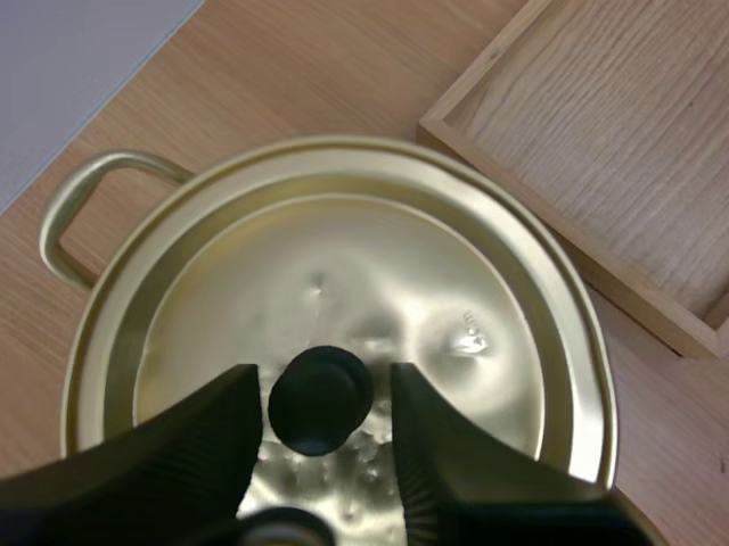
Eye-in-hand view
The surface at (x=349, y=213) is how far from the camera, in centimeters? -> The camera is separated from the surface at (x=349, y=213) by 15.0 cm.
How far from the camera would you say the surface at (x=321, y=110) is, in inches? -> The camera is separated from the surface at (x=321, y=110) by 9.1 in.
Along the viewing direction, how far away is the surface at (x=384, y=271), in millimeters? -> The surface at (x=384, y=271) is at a depth of 144 mm.
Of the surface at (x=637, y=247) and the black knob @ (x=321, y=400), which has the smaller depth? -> Of the surface at (x=637, y=247) and the black knob @ (x=321, y=400), the one in front from the camera's view is the black knob @ (x=321, y=400).
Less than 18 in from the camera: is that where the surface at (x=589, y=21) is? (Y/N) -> Y
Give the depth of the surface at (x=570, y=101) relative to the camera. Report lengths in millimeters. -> In camera coordinates, the surface at (x=570, y=101) has a depth of 212 mm.
